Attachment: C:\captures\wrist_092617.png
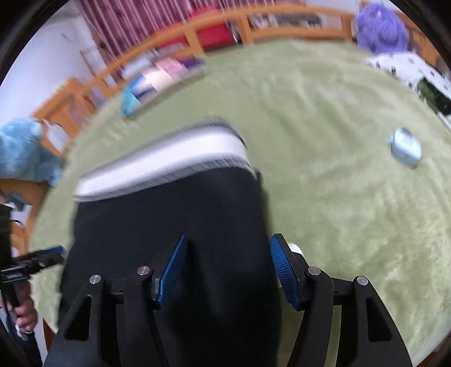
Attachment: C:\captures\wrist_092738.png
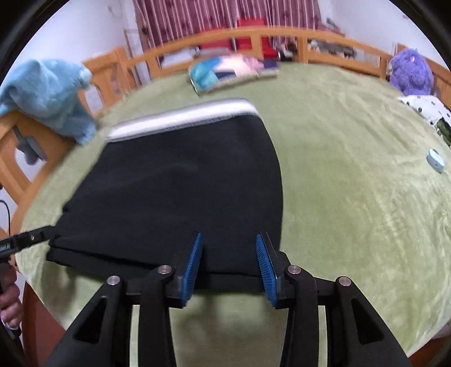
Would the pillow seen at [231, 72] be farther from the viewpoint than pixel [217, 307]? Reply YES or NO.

YES.

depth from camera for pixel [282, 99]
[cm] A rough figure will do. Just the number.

41

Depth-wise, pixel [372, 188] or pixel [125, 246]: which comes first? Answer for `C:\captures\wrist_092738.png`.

pixel [125, 246]

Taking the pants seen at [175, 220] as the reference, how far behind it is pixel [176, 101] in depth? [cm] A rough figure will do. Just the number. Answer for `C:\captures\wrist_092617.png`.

31

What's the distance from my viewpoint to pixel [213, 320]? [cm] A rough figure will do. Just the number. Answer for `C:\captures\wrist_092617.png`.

10

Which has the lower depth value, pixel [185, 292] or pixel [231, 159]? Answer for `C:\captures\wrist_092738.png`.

pixel [185, 292]

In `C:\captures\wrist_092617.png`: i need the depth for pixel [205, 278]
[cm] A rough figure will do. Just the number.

11

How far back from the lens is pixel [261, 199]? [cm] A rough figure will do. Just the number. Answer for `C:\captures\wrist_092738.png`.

16

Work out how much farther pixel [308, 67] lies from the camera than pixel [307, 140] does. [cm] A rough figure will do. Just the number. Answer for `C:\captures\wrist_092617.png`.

17

